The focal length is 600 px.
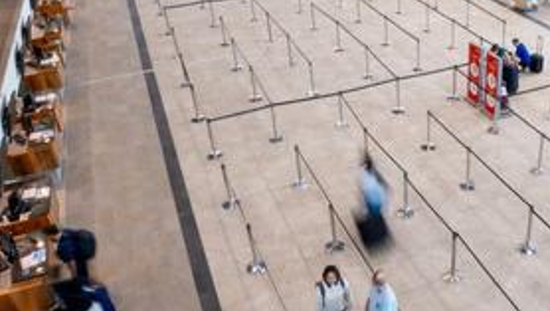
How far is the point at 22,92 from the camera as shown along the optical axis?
45.0 ft

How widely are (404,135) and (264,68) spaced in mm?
4778

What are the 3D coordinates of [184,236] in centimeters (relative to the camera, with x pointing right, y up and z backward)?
(-124, -118, -981)

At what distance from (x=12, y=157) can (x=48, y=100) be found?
86.1 inches

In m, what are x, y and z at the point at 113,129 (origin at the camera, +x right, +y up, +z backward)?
(-3.07, 0.58, -13.16)

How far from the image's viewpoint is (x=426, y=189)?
388 inches

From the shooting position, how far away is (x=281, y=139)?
1184 centimetres

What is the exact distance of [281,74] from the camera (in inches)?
571

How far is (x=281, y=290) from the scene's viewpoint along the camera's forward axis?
27.9 ft

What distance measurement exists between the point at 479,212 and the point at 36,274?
6.08 m

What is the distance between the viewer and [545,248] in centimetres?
826

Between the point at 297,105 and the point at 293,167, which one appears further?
the point at 297,105

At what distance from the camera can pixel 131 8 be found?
66.5 feet

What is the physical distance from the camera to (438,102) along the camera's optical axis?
12.4 m

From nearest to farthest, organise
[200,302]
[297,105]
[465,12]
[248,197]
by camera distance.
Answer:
[200,302]
[248,197]
[297,105]
[465,12]

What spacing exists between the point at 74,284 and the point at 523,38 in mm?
12494

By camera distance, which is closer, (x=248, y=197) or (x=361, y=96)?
(x=248, y=197)

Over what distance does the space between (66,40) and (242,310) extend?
1225cm

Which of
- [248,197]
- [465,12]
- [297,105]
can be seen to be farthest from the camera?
[465,12]

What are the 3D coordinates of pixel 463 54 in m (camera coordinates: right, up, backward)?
(4.78, 2.55, -14.44)

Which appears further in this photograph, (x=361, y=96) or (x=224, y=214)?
(x=361, y=96)

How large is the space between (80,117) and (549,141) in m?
9.60

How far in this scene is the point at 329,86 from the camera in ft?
44.8
